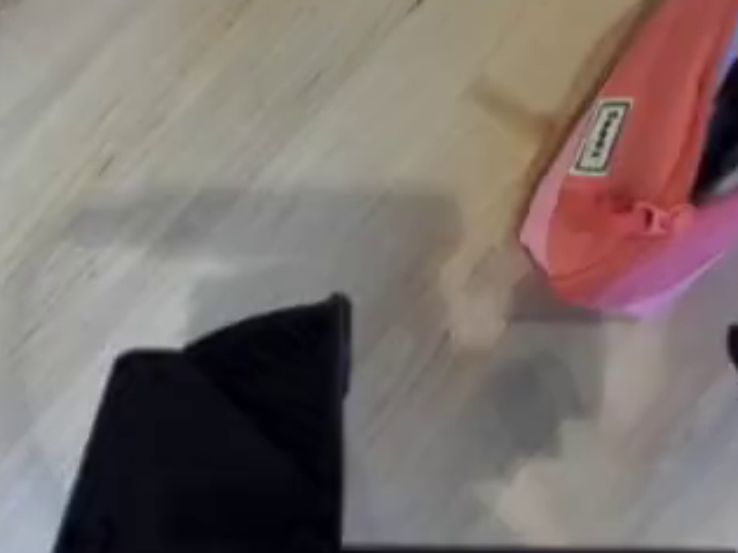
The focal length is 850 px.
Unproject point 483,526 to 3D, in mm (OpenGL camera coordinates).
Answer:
(53, -115, -401)

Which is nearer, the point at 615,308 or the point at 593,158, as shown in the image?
the point at 593,158

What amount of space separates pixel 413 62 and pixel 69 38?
159 mm

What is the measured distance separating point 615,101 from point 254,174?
0.164 m

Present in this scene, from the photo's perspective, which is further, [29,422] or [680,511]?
[680,511]

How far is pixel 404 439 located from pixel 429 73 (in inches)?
6.76

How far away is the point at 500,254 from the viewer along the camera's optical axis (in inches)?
15.91

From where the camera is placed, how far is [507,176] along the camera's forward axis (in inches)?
15.95

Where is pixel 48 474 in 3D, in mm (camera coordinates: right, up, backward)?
(-142, -87, -378)

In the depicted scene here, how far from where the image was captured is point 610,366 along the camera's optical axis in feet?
1.344

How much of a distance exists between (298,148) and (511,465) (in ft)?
0.583

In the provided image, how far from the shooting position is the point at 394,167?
399mm

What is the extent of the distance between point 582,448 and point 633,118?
0.156 metres

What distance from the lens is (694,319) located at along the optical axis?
415mm

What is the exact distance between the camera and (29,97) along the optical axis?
38.1 cm

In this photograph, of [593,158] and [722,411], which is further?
[722,411]

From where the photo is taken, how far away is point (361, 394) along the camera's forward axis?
0.395 m

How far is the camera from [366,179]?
398 millimetres

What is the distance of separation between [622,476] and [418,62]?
218 mm

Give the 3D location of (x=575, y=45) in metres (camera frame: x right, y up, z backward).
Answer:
(0.099, 0.111, -0.411)

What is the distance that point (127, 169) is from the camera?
15.17 inches
